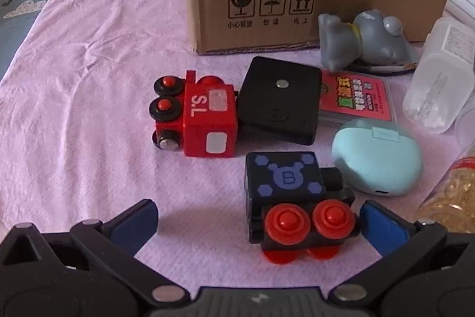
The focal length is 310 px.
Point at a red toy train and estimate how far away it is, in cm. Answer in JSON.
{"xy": [194, 115], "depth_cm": 16.3}
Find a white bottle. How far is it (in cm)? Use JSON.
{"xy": [444, 77], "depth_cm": 17.8}
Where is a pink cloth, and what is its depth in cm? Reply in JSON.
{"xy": [63, 151], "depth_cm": 17.2}
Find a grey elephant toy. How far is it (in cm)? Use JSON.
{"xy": [374, 38], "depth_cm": 20.7}
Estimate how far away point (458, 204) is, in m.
0.12
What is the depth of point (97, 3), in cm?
31.0
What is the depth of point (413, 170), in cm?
15.9
